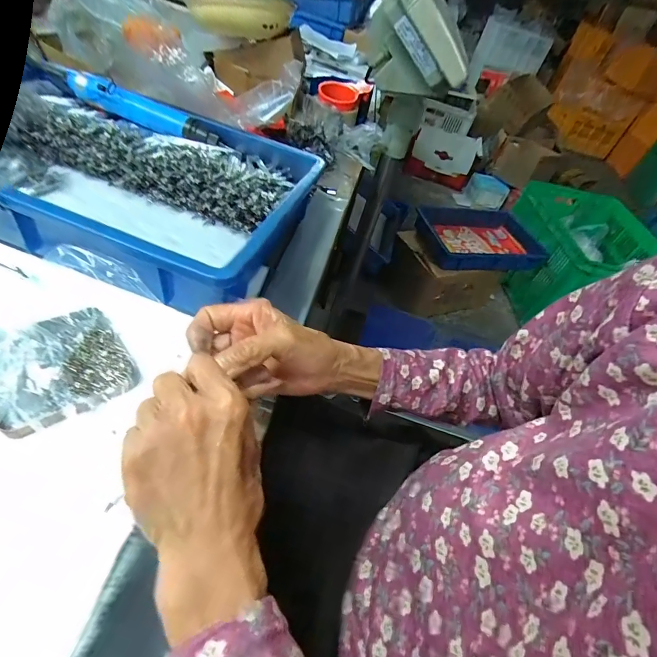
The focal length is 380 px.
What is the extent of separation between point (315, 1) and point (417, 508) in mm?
2067

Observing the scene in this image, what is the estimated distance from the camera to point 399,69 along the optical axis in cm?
58.7

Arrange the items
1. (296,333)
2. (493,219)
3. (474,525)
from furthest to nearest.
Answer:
(493,219), (296,333), (474,525)

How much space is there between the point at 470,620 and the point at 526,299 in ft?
5.600

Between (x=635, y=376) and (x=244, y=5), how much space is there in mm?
830

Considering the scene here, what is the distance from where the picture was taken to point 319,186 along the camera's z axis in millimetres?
627

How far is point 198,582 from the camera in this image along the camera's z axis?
174mm

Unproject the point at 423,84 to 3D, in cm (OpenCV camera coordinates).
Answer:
(14.5, -37.5, 58.7)

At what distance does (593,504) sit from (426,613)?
0.417 feet

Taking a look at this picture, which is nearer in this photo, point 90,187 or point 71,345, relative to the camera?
point 71,345

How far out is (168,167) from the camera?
46.8cm

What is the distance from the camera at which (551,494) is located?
206 mm

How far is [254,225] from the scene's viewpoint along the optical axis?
481 mm

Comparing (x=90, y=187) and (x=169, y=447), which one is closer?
(x=169, y=447)

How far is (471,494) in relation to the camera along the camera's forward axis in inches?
9.63

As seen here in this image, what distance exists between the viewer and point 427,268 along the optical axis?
148.0 centimetres

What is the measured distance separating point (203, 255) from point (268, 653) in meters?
0.377

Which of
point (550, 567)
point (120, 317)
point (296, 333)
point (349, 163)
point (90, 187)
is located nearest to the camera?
point (550, 567)

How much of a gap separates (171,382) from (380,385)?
0.171 meters

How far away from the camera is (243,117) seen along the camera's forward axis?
589 millimetres

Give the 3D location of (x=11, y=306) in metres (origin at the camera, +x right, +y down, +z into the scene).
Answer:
(-0.289, -0.020, 0.348)

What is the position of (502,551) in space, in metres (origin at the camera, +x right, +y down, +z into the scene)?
(0.096, 0.123, 0.210)

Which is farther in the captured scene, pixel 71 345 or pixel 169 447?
pixel 71 345
